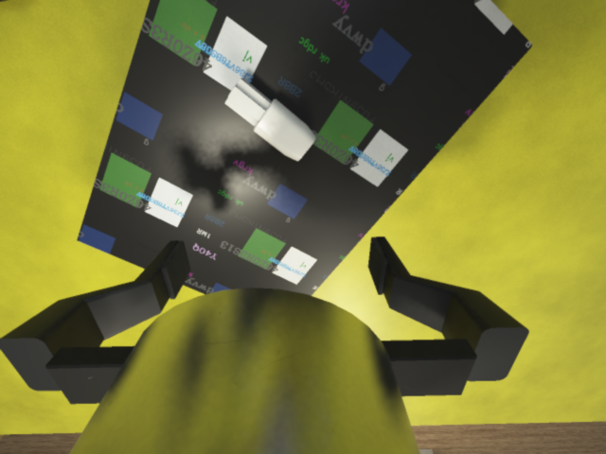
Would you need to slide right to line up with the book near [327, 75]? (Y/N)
Y
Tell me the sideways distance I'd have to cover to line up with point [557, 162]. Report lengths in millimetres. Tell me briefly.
Best guess: 164 millimeters to the right.
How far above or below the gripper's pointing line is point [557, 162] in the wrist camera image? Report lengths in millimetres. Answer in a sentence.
Moving 21 millimeters up aligns it.
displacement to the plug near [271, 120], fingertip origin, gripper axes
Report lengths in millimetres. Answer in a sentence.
You'd move 2 millimeters to the left, 51 millimeters up and 23 millimeters forward.
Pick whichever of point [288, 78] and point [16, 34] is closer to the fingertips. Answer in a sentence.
Point [288, 78] — that one's closer.
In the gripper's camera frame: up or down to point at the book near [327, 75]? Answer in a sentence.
It has to go up to point at the book near [327, 75].
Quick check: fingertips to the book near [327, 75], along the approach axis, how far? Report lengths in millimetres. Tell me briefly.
34 millimeters more.
